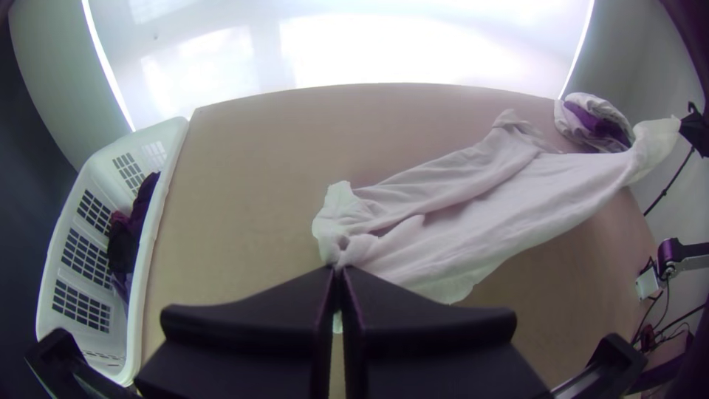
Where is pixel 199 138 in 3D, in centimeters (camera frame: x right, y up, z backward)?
(-27.9, 13.4, -45.3)

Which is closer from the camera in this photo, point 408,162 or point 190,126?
point 408,162

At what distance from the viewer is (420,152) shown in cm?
41.3

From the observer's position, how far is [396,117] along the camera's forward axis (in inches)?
18.66

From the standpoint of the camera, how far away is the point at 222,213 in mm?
344

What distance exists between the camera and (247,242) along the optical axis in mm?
317

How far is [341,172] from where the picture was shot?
1.265 feet

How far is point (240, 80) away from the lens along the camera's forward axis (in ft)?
2.248

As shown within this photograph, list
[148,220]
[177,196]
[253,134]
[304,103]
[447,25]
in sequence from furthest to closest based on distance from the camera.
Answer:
[447,25] > [304,103] > [253,134] > [177,196] > [148,220]

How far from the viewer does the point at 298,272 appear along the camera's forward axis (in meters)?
0.292

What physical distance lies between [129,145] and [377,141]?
24.40 inches

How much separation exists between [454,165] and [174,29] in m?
0.791

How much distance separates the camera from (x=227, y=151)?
42.3cm

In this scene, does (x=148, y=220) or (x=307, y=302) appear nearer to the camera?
(x=307, y=302)

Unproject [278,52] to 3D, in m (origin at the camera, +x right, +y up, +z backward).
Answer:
(-0.171, 0.444, -0.637)

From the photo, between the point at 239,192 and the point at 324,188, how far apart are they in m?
0.129

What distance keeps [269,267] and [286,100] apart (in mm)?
379

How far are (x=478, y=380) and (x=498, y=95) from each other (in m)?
0.766

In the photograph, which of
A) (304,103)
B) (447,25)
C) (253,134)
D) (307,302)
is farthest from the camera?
(447,25)

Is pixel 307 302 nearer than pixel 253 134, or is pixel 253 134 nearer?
pixel 307 302

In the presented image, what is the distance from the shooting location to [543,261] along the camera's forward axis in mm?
282

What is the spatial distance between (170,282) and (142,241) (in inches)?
3.25

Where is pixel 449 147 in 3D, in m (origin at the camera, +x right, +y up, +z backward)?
(0.204, 0.104, -0.422)
